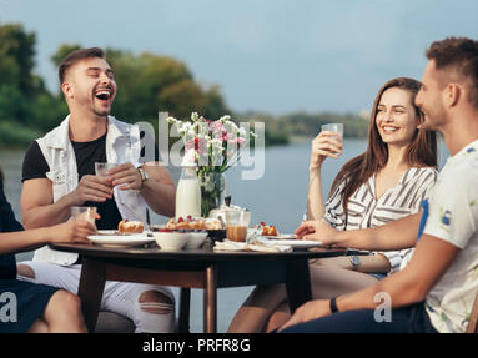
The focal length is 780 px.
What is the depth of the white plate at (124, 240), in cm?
295.3
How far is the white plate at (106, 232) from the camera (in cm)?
328.1
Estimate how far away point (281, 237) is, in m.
3.311
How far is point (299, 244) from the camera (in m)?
3.061
